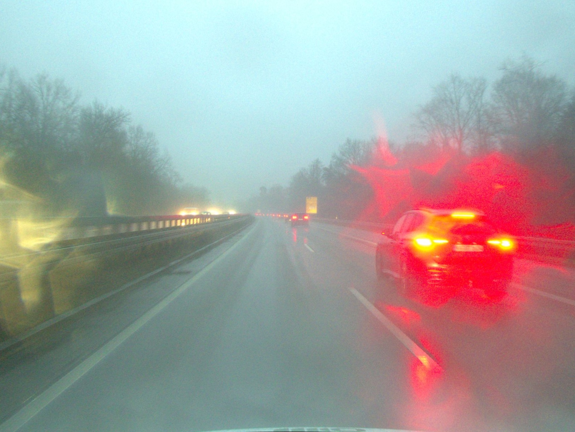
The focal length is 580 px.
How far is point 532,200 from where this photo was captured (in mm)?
8802

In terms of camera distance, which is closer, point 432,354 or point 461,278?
point 432,354

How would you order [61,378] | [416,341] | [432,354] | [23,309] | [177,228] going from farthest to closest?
[177,228]
[23,309]
[416,341]
[432,354]
[61,378]

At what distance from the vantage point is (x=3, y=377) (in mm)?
5520

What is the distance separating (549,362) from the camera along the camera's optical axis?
6.19 m

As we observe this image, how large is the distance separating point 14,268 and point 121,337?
2.13 meters

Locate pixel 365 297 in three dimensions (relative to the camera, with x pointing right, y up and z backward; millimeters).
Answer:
(1468, -1451, -10894)

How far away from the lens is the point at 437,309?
9.03 meters

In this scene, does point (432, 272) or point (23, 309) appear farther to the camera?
point (432, 272)

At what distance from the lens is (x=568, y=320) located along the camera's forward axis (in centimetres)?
821

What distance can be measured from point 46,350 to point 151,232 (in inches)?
479

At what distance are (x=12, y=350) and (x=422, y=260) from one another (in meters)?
5.95

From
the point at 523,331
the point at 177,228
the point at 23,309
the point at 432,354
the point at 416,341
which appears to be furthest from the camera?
the point at 177,228

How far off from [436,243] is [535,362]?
310 centimetres

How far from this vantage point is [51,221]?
9611 millimetres

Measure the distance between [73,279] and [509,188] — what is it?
7.49m

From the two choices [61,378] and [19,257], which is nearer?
[61,378]

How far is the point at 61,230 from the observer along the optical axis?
10818 millimetres

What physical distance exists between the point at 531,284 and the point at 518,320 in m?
0.59

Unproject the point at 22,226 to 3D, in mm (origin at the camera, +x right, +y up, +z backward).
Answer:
(-4115, -153, -9035)

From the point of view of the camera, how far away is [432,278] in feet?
29.5

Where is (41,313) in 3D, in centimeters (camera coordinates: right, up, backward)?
(-330, -125, -780)

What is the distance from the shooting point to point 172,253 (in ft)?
61.6
